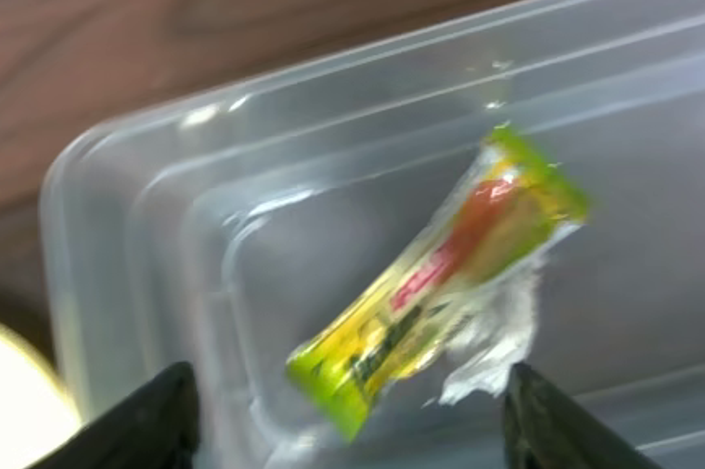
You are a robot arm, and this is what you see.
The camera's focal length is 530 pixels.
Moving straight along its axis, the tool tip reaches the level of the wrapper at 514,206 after 11.0 centimeters.
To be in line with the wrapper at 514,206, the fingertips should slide 6.3 centimeters to the right.
